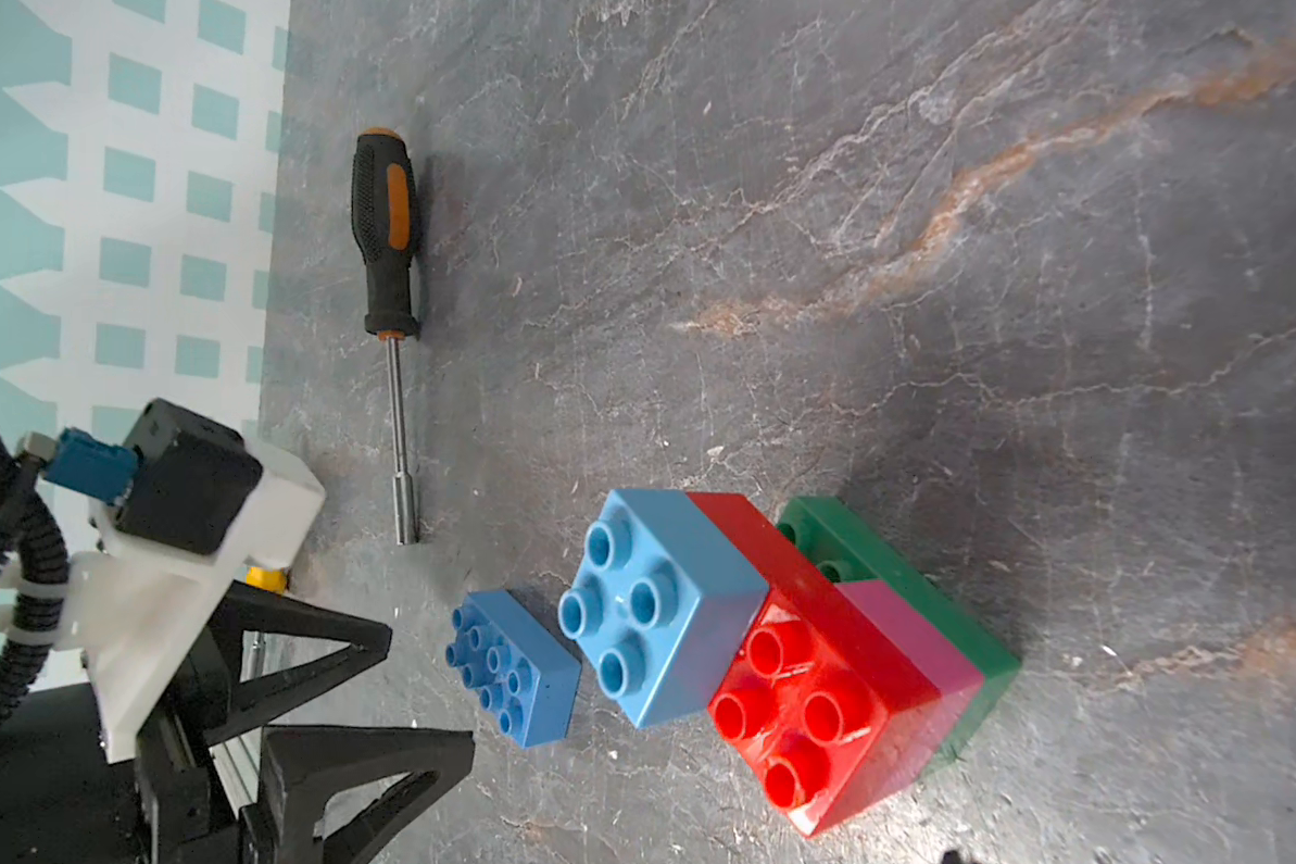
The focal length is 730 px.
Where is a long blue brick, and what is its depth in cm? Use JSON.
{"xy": [513, 668], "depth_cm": 27.1}
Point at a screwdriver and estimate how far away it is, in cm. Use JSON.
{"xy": [388, 240], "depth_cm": 36.6}
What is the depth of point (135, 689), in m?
0.21
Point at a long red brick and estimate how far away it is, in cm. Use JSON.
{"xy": [810, 706], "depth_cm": 13.2}
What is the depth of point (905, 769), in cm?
15.2
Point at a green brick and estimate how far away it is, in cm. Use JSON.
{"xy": [895, 572], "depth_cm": 17.7}
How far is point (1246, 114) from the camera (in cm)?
13.7
